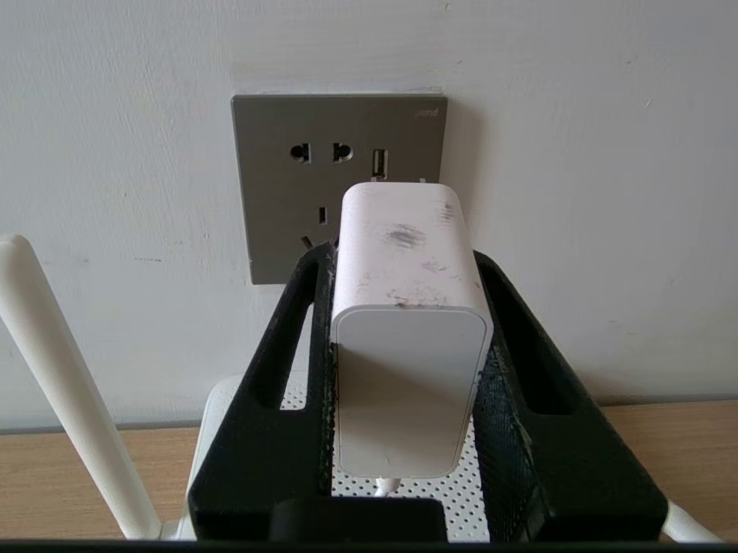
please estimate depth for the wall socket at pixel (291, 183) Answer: about 21.1cm
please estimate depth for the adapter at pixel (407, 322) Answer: about 9.1cm
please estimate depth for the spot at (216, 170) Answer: about 21.1cm
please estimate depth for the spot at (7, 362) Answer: about 25.8cm
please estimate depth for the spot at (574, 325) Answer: about 27.6cm
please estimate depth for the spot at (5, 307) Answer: about 12.2cm
